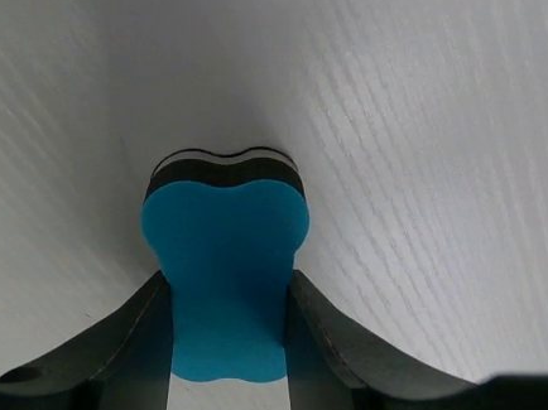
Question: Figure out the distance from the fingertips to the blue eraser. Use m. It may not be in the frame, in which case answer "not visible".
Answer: 0.026 m

